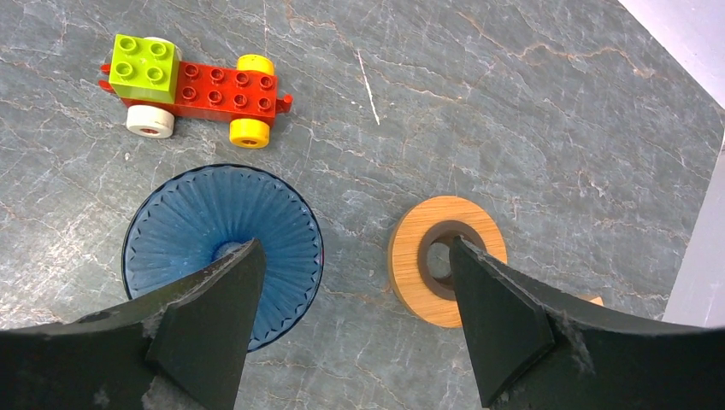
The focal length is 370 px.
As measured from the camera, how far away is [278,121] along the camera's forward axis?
28.4cm

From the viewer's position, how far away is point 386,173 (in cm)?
30.3

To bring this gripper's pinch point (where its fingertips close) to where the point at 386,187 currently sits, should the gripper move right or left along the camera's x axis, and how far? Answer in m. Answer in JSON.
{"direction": "right", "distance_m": 0.022}

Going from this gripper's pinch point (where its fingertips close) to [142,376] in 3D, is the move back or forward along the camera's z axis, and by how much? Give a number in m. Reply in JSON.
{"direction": "back", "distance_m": 0.083}

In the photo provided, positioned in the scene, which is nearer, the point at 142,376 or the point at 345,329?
the point at 142,376

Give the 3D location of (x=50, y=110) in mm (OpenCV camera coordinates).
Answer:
(-203, -63, 239)

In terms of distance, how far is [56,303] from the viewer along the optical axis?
22.3cm

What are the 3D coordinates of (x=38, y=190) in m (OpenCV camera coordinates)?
(-0.203, -0.010, 0.230)

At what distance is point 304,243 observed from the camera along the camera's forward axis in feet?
0.67

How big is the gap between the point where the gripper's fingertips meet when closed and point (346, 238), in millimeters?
136

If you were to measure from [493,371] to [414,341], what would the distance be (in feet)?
0.64

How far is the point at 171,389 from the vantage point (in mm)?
77

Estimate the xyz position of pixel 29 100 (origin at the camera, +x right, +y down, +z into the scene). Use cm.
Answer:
(-21.4, -6.8, 23.7)

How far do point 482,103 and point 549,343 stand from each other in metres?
0.31

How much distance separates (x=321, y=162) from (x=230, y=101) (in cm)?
7.9

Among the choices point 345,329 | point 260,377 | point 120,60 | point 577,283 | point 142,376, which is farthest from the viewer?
point 577,283

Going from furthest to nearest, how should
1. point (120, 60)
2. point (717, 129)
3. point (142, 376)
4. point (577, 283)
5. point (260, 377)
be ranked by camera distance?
point (717, 129), point (577, 283), point (260, 377), point (120, 60), point (142, 376)

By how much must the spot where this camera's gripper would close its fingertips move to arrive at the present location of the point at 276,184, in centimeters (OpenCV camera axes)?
(-4.3, -2.8, 4.7)

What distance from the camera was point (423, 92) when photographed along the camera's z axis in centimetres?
32.8

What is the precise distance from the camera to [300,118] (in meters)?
0.29

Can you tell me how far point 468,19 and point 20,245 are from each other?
1.305ft

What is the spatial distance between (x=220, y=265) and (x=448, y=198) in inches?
8.26

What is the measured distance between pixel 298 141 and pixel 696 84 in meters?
0.50

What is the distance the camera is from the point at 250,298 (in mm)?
129

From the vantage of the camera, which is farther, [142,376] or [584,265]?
[584,265]

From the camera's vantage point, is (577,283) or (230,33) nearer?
(230,33)

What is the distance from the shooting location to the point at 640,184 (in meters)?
0.39
